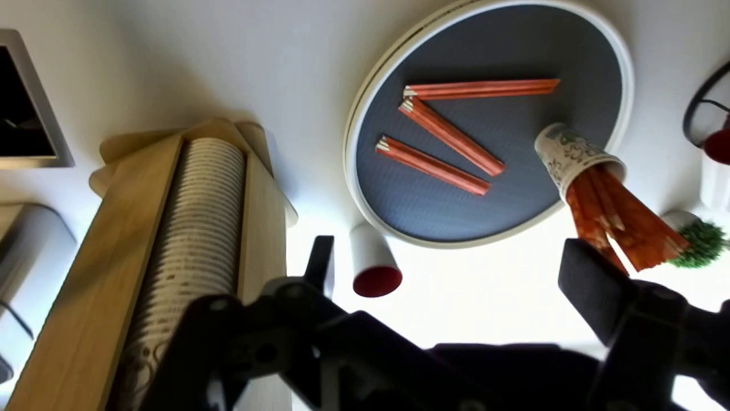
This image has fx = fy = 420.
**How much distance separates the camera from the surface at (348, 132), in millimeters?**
592 mm, roughly.

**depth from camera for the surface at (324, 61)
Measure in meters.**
I'd say 0.530 m.

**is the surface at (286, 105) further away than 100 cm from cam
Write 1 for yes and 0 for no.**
0

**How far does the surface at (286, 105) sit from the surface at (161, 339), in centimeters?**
Best guess: 34.6 cm.

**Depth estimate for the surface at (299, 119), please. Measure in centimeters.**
It's 57.9 cm away.

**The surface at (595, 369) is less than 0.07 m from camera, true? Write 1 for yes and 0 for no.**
0

